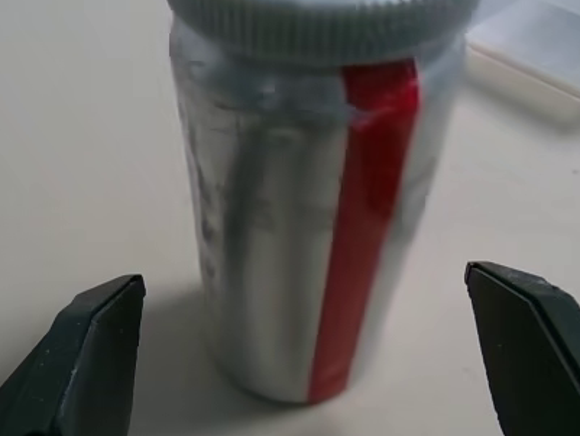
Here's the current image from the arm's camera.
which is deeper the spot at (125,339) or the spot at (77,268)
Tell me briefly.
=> the spot at (77,268)
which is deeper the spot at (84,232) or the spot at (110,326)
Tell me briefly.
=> the spot at (84,232)
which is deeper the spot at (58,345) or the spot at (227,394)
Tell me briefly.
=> the spot at (227,394)
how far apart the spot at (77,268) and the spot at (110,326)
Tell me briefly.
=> Just about 3.9 inches.
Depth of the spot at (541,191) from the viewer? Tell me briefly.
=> Approximately 9.2 inches.
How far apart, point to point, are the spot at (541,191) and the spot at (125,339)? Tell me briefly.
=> Estimated: 7.3 inches.
